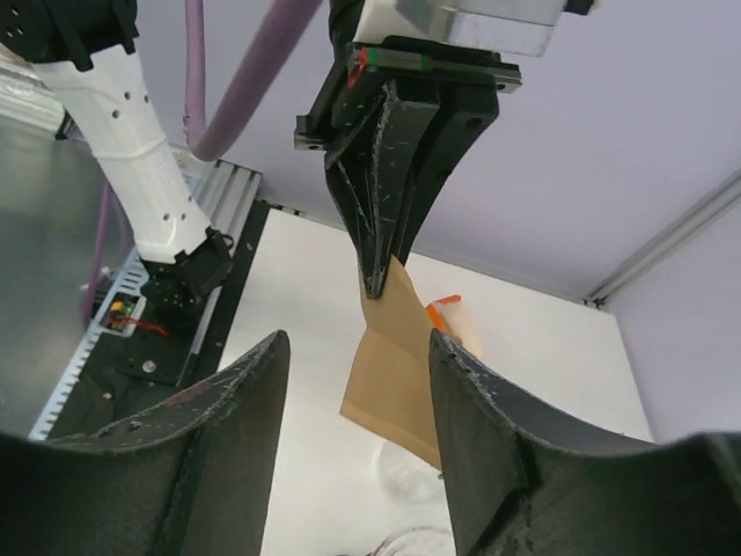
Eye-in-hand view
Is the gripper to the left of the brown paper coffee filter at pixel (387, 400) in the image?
yes
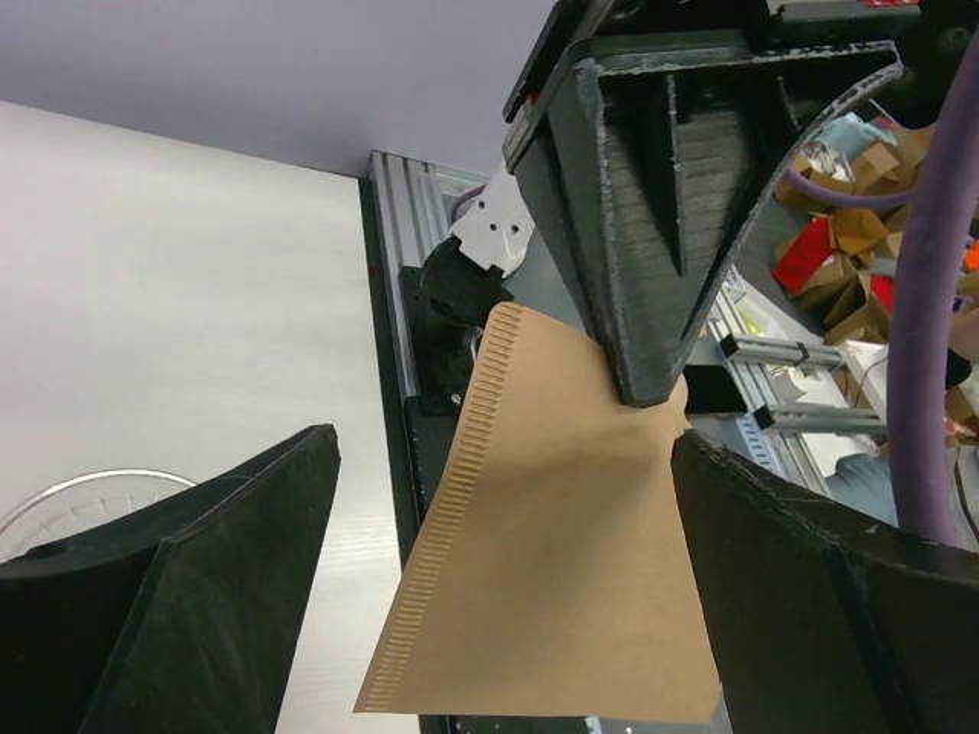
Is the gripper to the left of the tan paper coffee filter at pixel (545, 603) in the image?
yes
